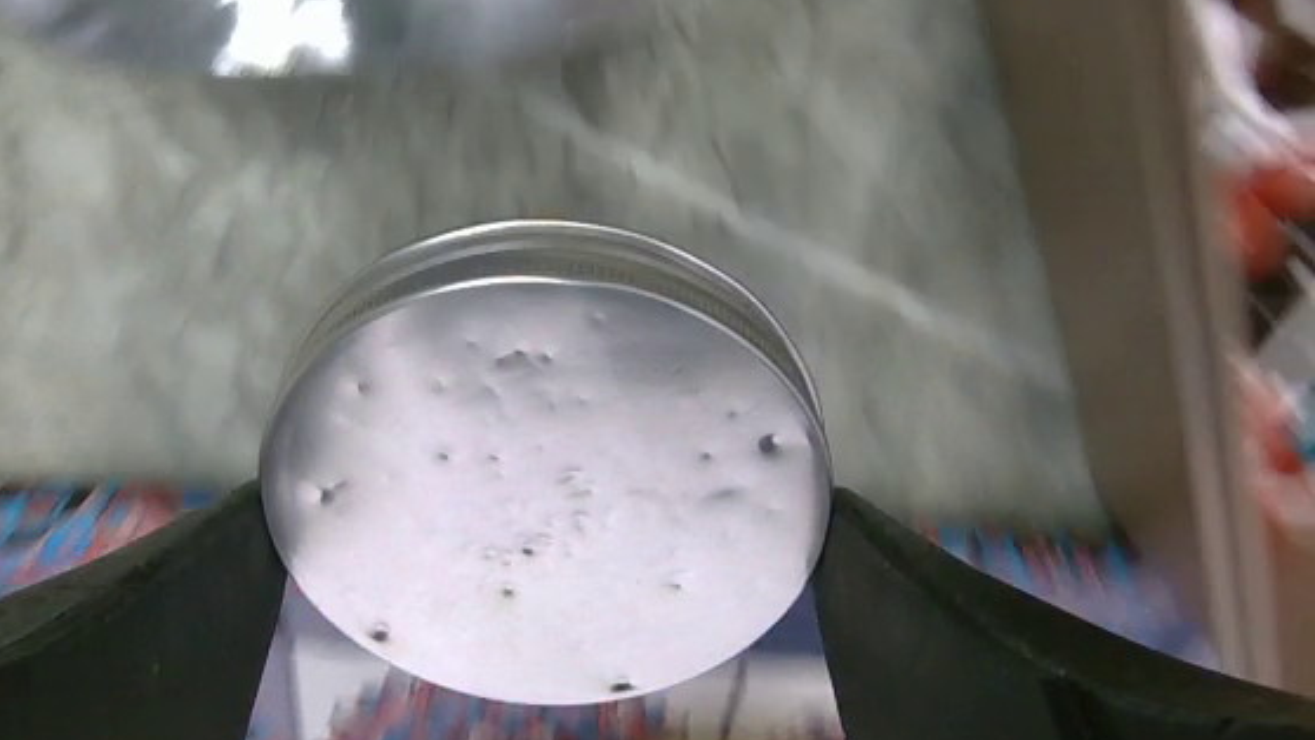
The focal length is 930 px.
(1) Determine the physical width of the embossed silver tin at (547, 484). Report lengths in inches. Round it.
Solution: 3
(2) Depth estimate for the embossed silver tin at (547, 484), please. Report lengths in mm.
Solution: 136
